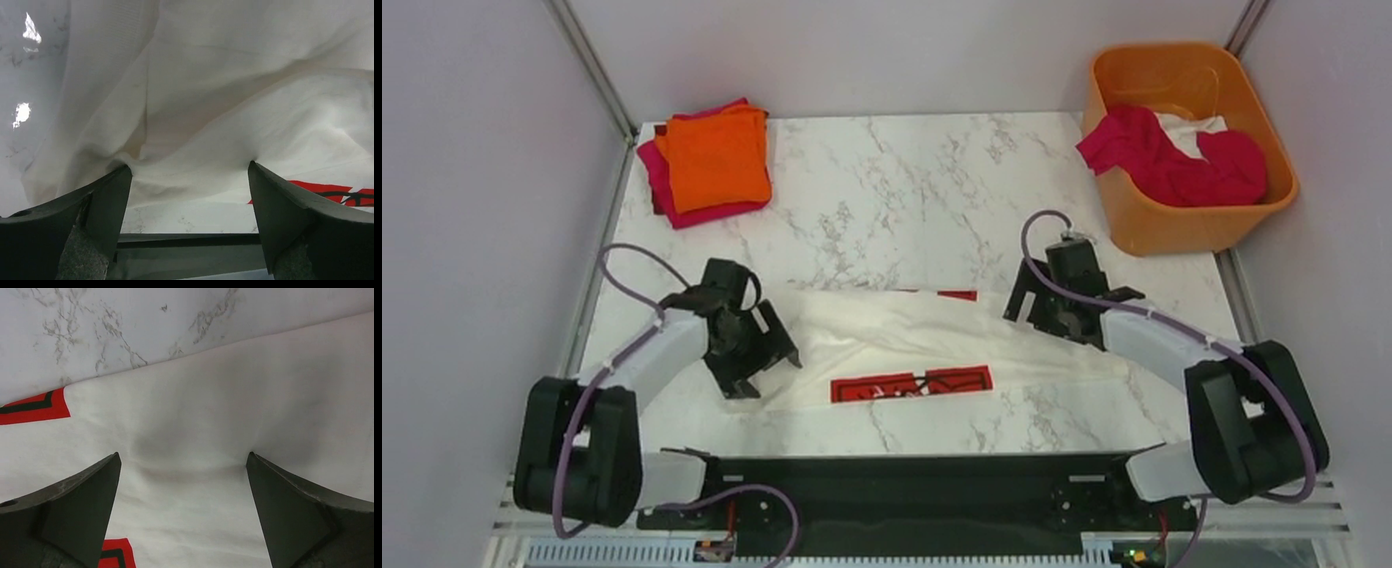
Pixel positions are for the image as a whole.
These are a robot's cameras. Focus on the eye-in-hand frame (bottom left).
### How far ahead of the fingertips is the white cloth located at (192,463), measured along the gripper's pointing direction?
about 0.3 in

